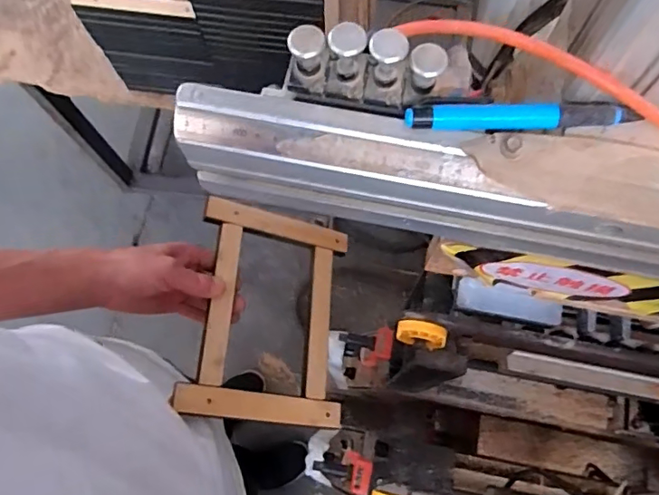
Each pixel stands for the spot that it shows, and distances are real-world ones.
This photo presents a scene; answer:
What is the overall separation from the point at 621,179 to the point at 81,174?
7.437 ft

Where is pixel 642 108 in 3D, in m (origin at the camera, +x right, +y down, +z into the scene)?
(0.156, -0.069, 0.257)

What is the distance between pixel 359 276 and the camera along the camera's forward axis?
5.229 ft

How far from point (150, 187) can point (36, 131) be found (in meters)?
0.885

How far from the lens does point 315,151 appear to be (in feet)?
0.935

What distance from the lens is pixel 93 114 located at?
1.710 m

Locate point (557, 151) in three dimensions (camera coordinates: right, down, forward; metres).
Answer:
(0.120, -0.050, 0.271)

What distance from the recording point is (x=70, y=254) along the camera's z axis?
0.514 m

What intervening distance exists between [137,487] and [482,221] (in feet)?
0.865

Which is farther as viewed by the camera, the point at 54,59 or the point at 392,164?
the point at 54,59

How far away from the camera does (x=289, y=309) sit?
1577mm

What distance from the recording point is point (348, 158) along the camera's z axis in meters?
0.283

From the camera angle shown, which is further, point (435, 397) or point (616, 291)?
point (435, 397)

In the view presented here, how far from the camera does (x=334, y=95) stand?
28.5 centimetres

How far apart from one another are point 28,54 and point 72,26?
0.103 m

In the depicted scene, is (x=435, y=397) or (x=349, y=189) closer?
(x=349, y=189)

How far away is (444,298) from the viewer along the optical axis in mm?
597

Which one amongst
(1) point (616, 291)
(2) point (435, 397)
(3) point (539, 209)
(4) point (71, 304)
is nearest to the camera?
(3) point (539, 209)

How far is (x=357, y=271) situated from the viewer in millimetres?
1600

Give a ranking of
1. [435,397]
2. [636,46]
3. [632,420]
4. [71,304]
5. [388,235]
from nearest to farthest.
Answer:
[636,46] → [71,304] → [632,420] → [435,397] → [388,235]

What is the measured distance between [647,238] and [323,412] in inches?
15.22

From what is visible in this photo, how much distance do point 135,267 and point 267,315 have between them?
1.112 metres

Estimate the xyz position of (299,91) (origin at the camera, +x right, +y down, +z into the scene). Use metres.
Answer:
(-0.017, -0.086, 0.289)
